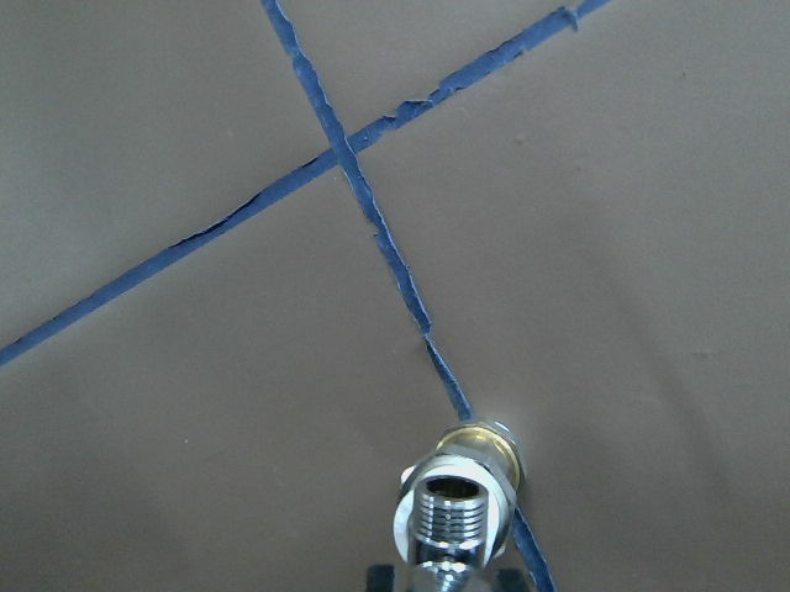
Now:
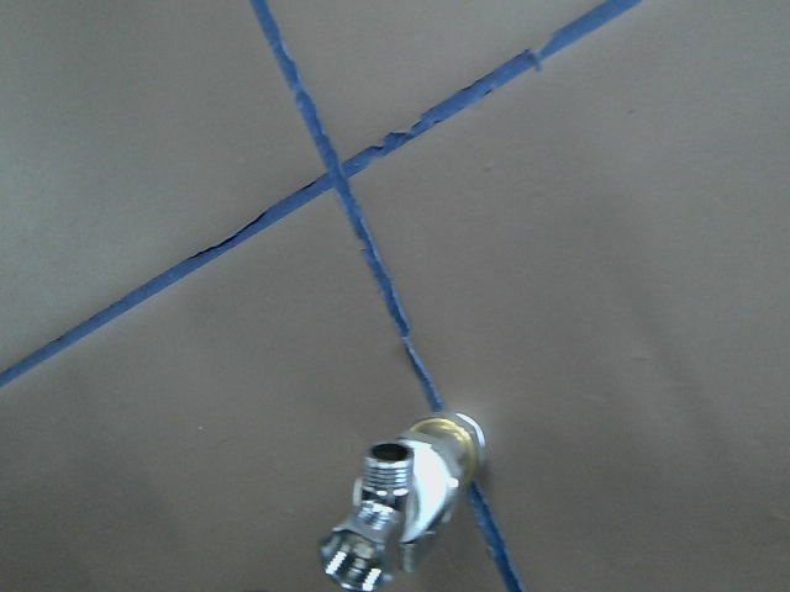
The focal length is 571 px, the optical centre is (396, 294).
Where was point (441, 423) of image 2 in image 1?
[476, 433]
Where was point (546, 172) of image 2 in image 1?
[587, 143]
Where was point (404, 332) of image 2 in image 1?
[425, 328]
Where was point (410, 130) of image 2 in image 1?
[428, 98]
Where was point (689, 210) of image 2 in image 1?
[752, 185]
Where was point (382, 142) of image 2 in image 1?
[395, 112]
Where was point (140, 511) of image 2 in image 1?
[116, 538]
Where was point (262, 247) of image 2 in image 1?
[256, 234]
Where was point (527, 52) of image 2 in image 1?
[562, 9]
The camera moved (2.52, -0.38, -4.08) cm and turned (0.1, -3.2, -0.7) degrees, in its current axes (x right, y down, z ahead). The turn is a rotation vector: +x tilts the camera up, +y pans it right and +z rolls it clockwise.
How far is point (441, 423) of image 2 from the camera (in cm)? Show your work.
Same point in image 1: (476, 433)
Lens distortion: small
Without the rotation = (476, 433) rotated by (-0.1, 3.2, 0.7) degrees = (507, 437)
Disparity in x = 507 − 441 = 66 px
Pixels from centre = 507 − 396 = 111 px
Depth = (focal length × move right − pixels from centre × move ahead) / disparity = (571 × 2.52 − 111 × (-4.08)) / 66 = (1438.92 − (-452.88)) / 66 = 1891.8 / 66 = 28.7 cm
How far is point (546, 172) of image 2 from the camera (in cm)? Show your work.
Same point in image 1: (587, 143)
Lens distortion: small
Without the rotation = (587, 143) rotated by (-0.1, 3.2, 0.7) degrees = (625, 144)
Disparity in x = 625 − 546 = 79 px
Pixels from centre = 625 − 396 = 229 px
Depth = (focal length × move right − pixels from centre × move ahead) / disparity = (571 × 2.52 − 229 × (-4.08)) / 79 = (1438.92 − (-934.32)) / 79 = 2373.24 / 79 = 30.0 cm
